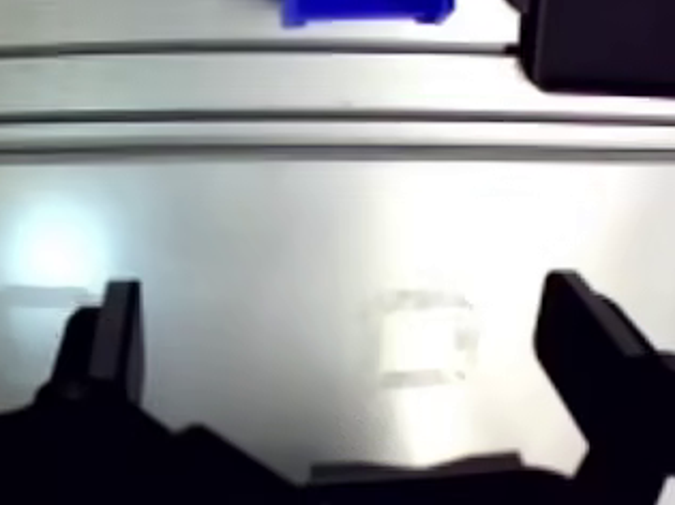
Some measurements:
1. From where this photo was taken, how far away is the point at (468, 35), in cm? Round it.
Roughly 55 cm.
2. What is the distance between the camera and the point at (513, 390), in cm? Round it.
About 71 cm from the camera.
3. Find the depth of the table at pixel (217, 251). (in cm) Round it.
Roughly 60 cm from the viewpoint.
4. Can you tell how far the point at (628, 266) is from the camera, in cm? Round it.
I'd say 65 cm.
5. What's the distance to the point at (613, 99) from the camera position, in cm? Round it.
It's roughly 59 cm from the lens.
